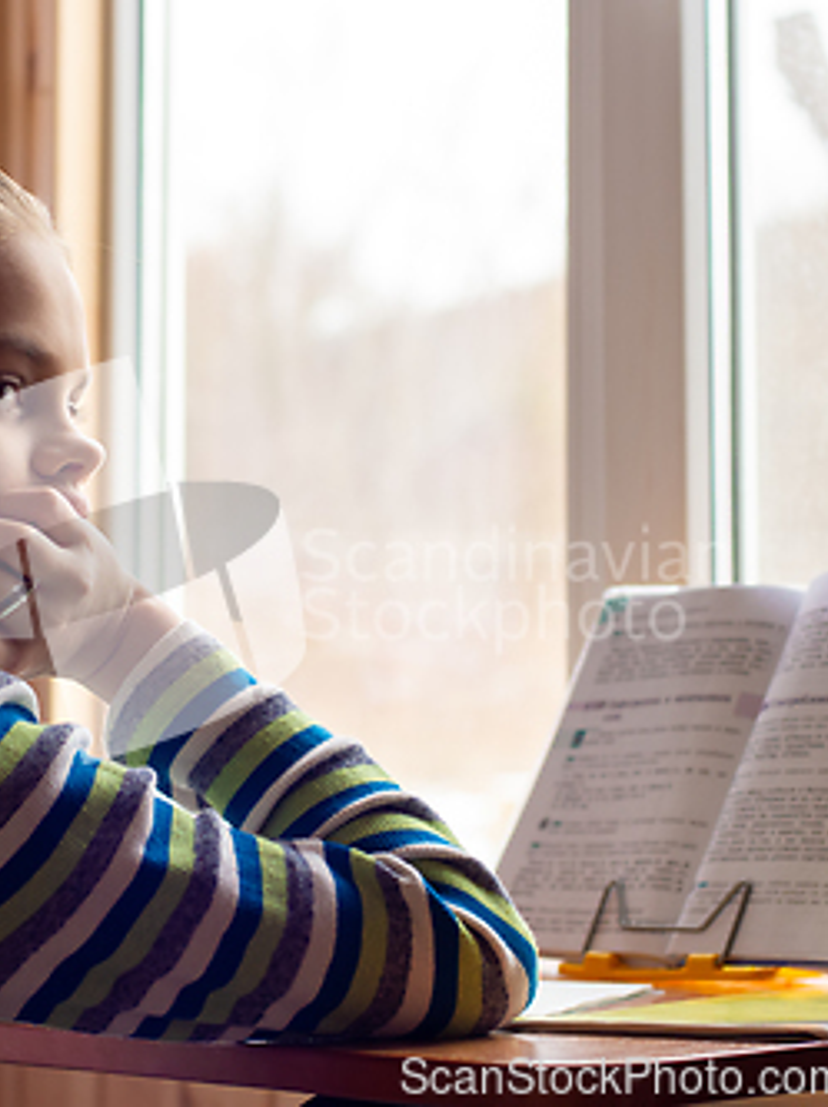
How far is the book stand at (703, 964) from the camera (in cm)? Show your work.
Edges: (558, 974), (816, 974)
Physical span ≈ 11.1 cm
Span in the image = 816 − 558 = 258 px
Focal length ≈ 4270 px
Depth = focal length × physical span ÷ span in the image = 4270 × 11.1 ÷ 258 = 183.7 cm
